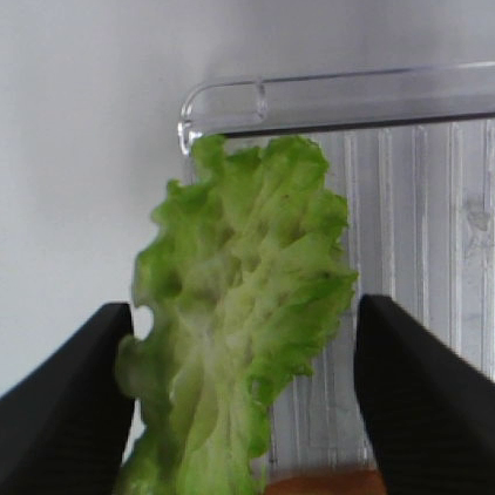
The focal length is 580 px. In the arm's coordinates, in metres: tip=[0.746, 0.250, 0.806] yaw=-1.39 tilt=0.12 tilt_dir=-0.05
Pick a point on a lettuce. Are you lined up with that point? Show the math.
Lettuce: at (244, 280)
Spot straight below the gripper: (235, 289)
Error right in the picture ≈ 0.002 m
Error up in the picture ≈ -0.001 m
Picture right, in the arm's axes = (cos(yaw), sin(yaw)) = (cos(-1.39), sin(-1.39)) = (0.180, -0.984)
Picture up, in the arm's axes = (-sin(yaw), cos(yaw)) = (0.984, 0.180)
Move = error right × picture right + error up × picture up = 0.002 × (0.180, -0.984) + (-0.001) × (0.984, 0.180) = (-0.001, -0.002) m
New position = tip + move = (0.746, 0.250) + (-0.001, -0.002) = (0.745, 0.248) m
Distance to move = √((-0.001)² + (-0.002)²) = 0.002 m
Lined up (within 0.02 m)? 0.002 < 0.02, so yes
